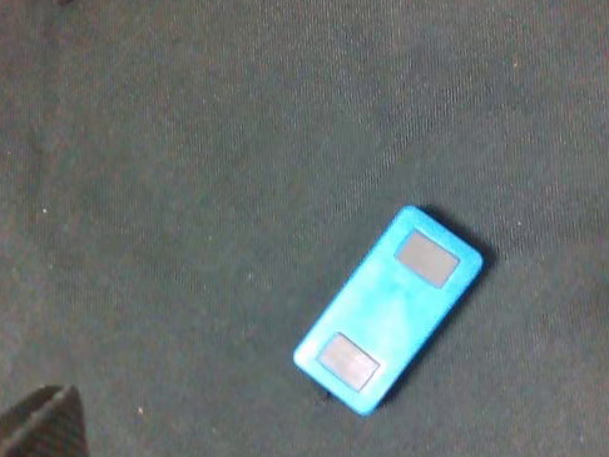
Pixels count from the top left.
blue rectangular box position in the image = (390, 307)
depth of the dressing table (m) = not in frame
